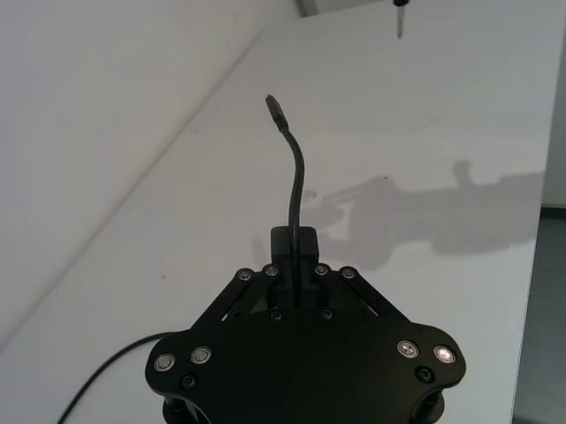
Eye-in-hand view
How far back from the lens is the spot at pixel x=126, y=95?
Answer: 46.4 cm.
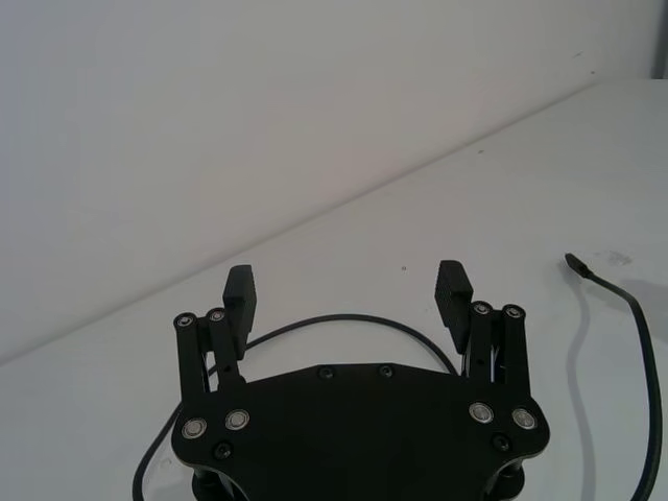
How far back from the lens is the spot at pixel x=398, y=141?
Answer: 58.1 cm.
